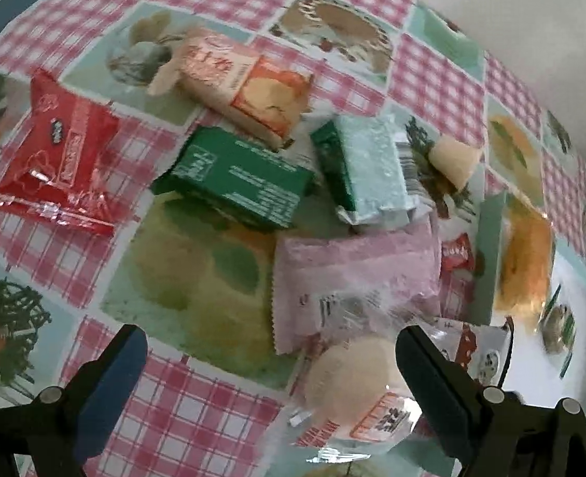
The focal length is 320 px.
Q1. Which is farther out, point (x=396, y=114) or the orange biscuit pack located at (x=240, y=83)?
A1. point (x=396, y=114)

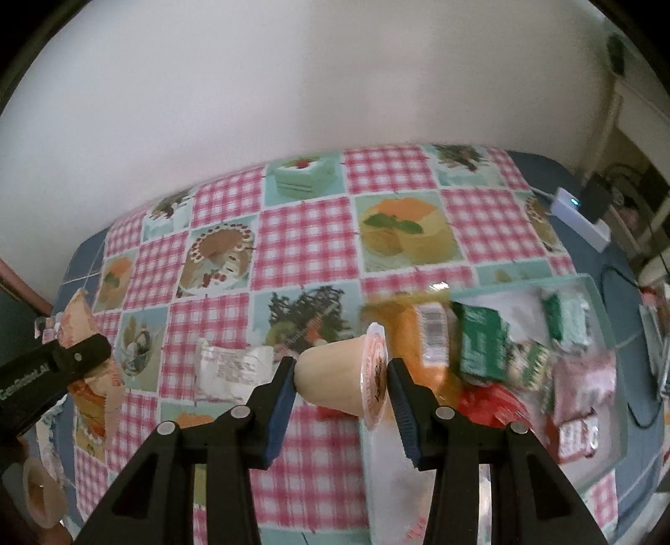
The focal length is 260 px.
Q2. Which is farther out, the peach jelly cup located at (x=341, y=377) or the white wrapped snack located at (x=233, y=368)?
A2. white wrapped snack

